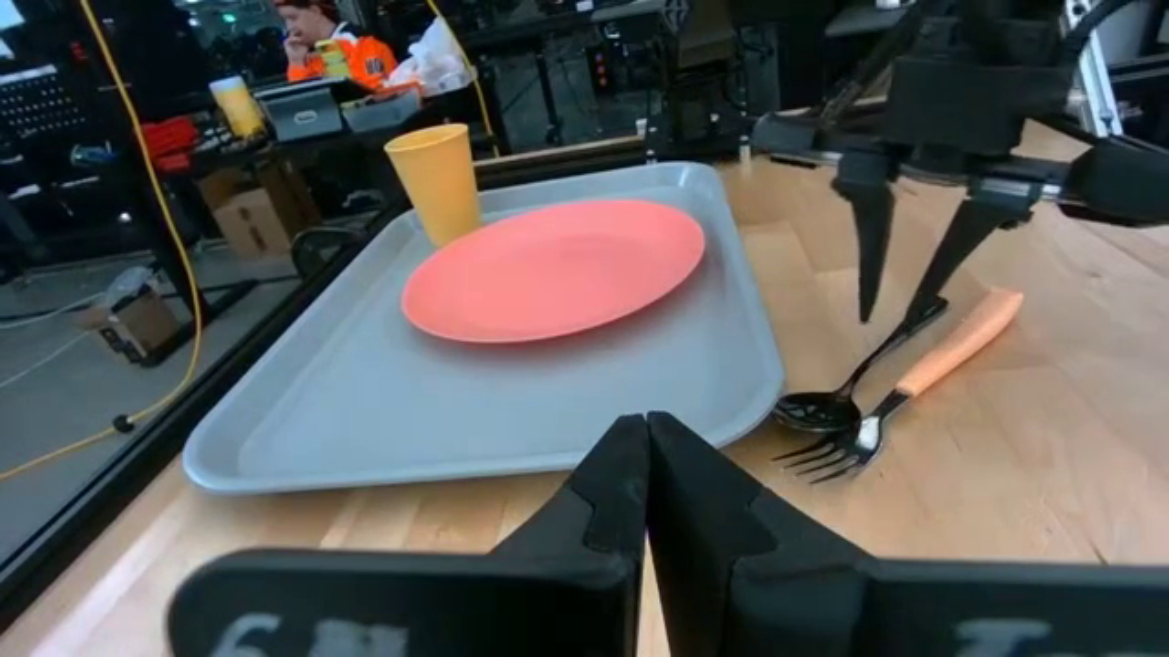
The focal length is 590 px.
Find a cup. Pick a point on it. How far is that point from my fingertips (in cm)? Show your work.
Where the fingertips would meet: pixel (645, 438), depth ≈ 11.0 cm
Cup: pixel (428, 154), depth ≈ 53.7 cm
Ahead = object depth − fingertip depth = 53.7 − 11.0 = 42.7 cm
Right of the fingertips ≈ -15.8 cm
Down from the fingertips ≈ -18.4 cm
Distance = √(ahead² + right² + down²) = √(42.7² + (-15.8)² + (-18.4)²) = 49.1 cm
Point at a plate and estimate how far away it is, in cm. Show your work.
Pixel: (574, 263)
Opposite edges: (402, 309), (702, 234)
Apparent span = √((702 − 402)² + (309 − 234)²) = 309 px
Physical span ≈ 23.8 cm
Distance from the camera = focal length × physical span / apparent span = 590 × 23.8 / 309 = 45.4 cm
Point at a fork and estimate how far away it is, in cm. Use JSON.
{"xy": [842, 453], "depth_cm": 27.7}
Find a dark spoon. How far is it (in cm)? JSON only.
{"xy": [810, 411], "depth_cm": 29.5}
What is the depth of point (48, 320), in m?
3.176
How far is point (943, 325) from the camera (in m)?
0.348
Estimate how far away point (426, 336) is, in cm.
45.3
